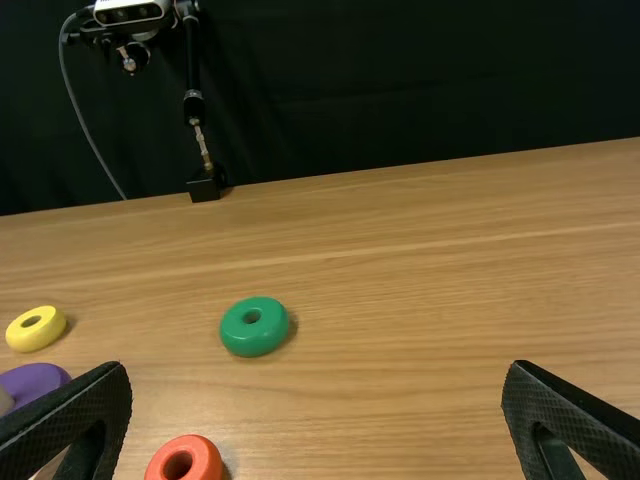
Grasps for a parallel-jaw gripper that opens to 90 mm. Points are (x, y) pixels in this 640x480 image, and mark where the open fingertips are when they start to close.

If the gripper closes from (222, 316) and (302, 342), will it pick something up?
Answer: Yes

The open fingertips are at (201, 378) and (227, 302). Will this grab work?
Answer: No

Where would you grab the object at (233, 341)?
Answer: [[210, 347], [300, 316]]

